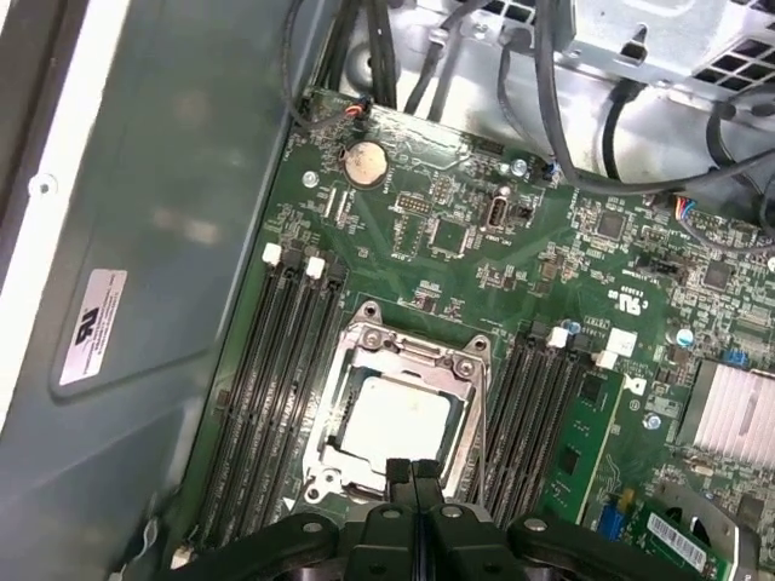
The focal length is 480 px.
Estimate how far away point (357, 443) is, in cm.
22.6
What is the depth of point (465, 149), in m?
0.232
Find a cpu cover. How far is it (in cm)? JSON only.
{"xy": [412, 358], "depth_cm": 22.7}
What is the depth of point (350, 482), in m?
0.231
